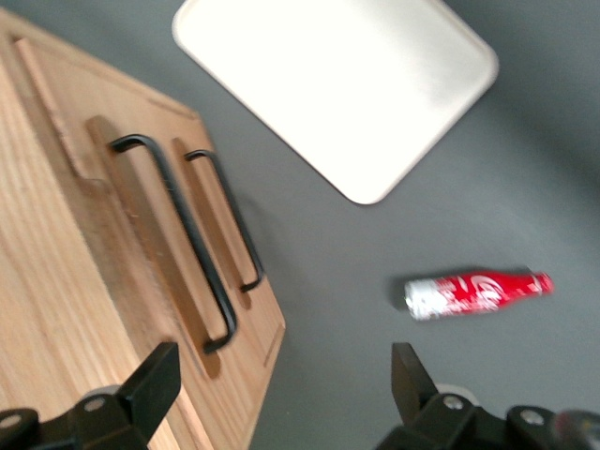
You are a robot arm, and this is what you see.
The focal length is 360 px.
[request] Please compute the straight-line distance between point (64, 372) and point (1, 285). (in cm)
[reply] about 6.6 centimeters
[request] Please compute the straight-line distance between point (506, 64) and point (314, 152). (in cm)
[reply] about 28.4 centimeters
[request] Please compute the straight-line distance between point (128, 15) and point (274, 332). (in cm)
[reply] about 49.3 centimeters
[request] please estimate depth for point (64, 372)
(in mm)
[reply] about 223 millimeters
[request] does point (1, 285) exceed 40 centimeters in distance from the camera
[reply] no
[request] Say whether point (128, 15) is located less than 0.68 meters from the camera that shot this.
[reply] yes
